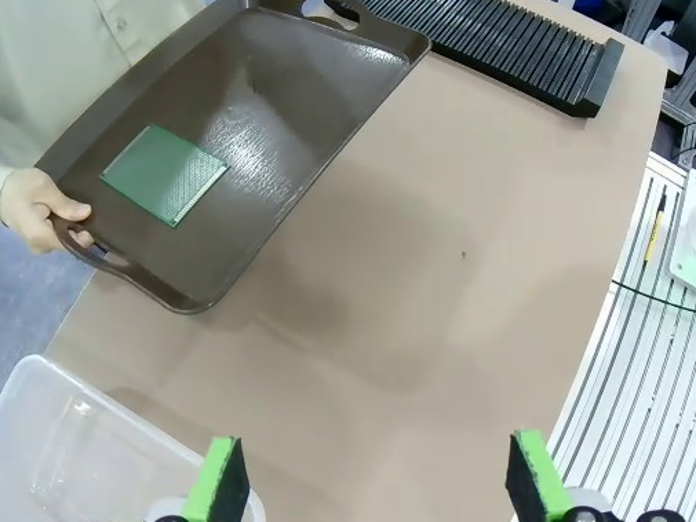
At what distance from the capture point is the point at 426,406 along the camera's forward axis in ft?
1.72

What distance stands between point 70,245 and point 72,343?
0.759 ft

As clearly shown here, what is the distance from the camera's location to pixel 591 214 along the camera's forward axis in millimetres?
610

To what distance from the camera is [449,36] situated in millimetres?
724

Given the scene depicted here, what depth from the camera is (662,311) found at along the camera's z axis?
69.0 cm

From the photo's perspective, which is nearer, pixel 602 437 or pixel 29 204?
pixel 29 204

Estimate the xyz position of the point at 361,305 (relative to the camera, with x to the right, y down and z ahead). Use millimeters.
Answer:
(16, 51, 572)

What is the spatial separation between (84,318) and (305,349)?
29.6 cm

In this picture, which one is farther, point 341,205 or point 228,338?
point 341,205

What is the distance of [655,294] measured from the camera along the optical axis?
27.64 inches

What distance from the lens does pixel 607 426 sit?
24.70 inches

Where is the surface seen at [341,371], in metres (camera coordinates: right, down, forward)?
(-0.008, 0.122, 0.542)

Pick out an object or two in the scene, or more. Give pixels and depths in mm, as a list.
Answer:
- tray [166,176]: 449 mm

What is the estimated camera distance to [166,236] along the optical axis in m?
0.42

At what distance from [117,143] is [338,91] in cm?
23.7

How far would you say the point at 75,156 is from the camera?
0.47 m

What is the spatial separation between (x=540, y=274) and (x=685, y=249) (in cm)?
36.8

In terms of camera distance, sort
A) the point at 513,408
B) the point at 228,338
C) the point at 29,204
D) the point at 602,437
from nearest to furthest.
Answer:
the point at 29,204 → the point at 513,408 → the point at 228,338 → the point at 602,437
